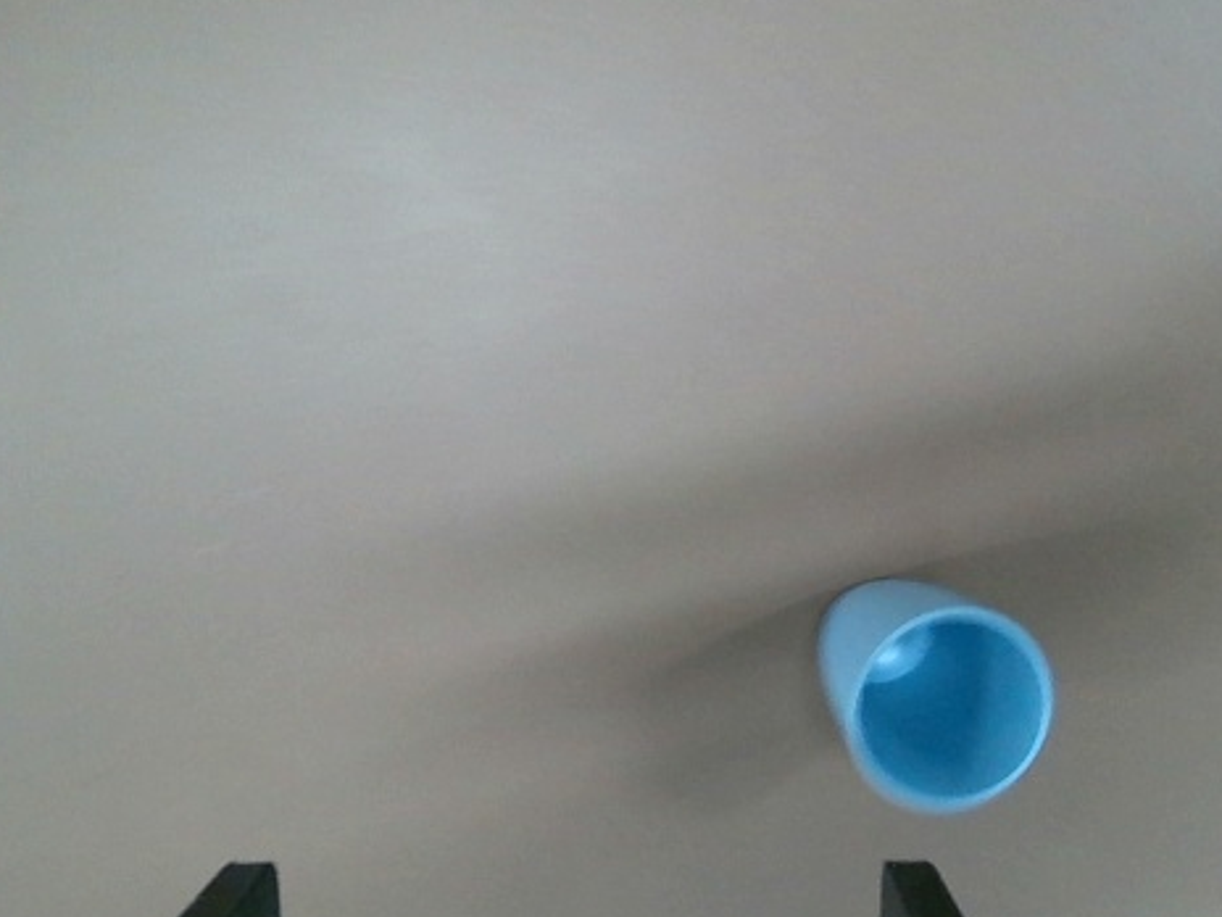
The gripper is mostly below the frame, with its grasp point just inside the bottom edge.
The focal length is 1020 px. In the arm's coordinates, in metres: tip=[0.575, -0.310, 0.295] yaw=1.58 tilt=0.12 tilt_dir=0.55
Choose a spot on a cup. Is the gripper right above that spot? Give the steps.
Cup: pixel (941, 691)
Going straight down, the gripper lands at: (582, 509)
Offset right in the image ~ 0.154 m
Offset up in the image ~ -0.079 m
Image right, in the arm's axes = (cos(yaw), sin(yaw)) = (cos(1.58), sin(1.58)) = (-0.009, 1.000)
Image up, in the arm's axes = (-sin(yaw), cos(yaw)) = (-1.000, -0.009)
Move = offset right * image right + offset up * image up = 0.154 * (-0.009, 1.000) + (-0.079) * (-1.000, -0.009) = (0.078, 0.155) m
Goal = tip + move = (0.575, -0.310) + (0.078, 0.155) = (0.653, -0.155) m
Length of the move = sqrt(0.078**2 + 0.155**2) = 0.174 m
Lined up (within 0.02 m)? 0.174 >= 0.02, so no
